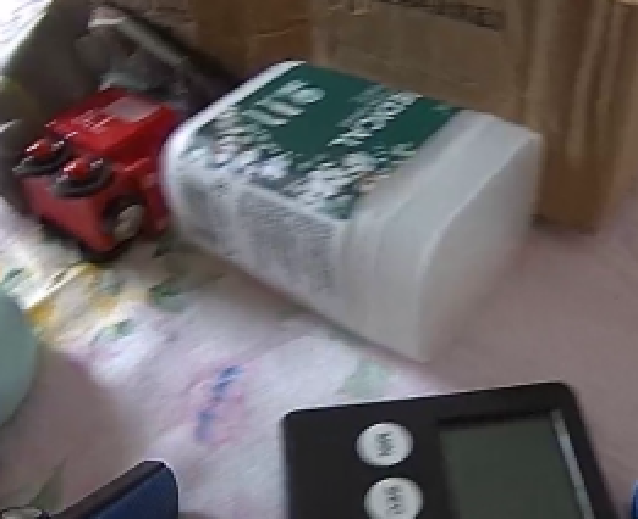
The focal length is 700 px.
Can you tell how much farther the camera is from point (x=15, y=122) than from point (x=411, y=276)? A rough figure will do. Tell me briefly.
Roughly 6 cm.
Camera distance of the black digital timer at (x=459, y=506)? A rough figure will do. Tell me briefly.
The camera is 14 cm from the black digital timer at (x=459, y=506).
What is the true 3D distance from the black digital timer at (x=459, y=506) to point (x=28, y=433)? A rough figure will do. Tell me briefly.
Just about 11 cm.
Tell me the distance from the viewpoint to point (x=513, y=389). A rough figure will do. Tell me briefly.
Roughly 16 cm.
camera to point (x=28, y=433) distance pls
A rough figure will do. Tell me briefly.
17 cm.
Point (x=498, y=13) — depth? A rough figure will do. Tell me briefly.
Close to 17 cm.
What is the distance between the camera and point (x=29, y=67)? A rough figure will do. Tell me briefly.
Around 22 cm.
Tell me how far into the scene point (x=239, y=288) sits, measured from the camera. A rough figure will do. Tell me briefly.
About 20 cm.
